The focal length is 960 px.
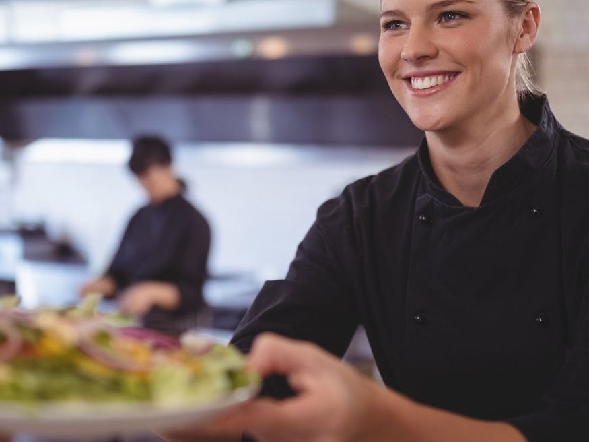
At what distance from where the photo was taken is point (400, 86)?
5.00 feet

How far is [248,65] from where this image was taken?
17.1ft

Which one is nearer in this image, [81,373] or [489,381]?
[81,373]

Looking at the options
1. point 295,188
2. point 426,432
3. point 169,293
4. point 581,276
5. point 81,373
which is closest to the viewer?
point 81,373

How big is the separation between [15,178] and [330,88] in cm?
281

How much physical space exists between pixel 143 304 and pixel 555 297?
3039 millimetres

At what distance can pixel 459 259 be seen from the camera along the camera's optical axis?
156 cm

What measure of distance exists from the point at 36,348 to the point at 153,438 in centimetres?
243

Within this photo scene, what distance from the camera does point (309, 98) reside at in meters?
5.24

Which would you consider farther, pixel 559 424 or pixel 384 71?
pixel 384 71

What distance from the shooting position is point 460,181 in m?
1.62

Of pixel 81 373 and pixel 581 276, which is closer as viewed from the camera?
pixel 81 373

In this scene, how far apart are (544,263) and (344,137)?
3.77 metres

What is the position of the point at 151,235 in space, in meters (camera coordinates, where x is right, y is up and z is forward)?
(-0.68, -0.07, 4.55)

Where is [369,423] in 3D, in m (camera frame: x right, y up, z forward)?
(0.08, -0.22, 1.04)

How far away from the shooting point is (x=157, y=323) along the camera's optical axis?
432 centimetres

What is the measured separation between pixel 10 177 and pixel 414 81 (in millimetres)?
5852

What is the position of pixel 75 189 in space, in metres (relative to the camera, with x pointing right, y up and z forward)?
(-1.50, 0.21, 6.55)

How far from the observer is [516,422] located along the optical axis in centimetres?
119

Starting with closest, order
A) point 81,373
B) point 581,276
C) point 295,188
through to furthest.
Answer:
point 81,373, point 581,276, point 295,188

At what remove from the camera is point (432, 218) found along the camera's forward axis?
1.61m

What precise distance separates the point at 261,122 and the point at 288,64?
55 cm

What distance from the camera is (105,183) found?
6.42 m
